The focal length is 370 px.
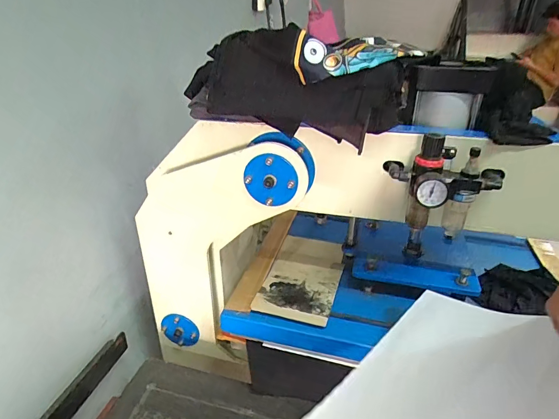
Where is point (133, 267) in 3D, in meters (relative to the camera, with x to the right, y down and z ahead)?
(-0.322, 0.128, 0.824)

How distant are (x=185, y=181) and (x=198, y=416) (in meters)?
0.384

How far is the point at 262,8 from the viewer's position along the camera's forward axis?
1.424m

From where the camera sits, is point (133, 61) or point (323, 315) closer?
point (323, 315)

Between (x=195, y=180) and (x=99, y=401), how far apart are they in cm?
52.0

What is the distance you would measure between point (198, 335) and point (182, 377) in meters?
0.109

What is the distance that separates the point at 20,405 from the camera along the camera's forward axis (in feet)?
1.866

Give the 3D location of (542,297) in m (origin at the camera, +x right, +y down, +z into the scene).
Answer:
(0.482, 0.162, 0.689)

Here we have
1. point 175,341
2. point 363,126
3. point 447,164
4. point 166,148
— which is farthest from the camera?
point 166,148

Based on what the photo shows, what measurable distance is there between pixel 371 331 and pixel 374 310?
0.159 feet

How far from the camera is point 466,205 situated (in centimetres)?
50.2

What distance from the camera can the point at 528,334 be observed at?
38.9cm

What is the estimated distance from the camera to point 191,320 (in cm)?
76.9

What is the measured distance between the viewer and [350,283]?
0.718 m

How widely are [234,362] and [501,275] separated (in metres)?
0.561

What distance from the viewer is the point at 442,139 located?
47.3 centimetres

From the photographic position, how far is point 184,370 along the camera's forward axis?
68.6 cm

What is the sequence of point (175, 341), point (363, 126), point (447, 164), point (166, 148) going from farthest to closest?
point (166, 148) > point (175, 341) > point (363, 126) > point (447, 164)

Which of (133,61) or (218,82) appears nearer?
(218,82)

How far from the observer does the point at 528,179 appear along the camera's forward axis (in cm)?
51.1

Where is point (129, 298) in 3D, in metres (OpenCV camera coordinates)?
(-0.327, 0.194, 0.821)

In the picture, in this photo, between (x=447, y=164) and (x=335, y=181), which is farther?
(x=335, y=181)

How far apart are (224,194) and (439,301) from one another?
0.360 meters
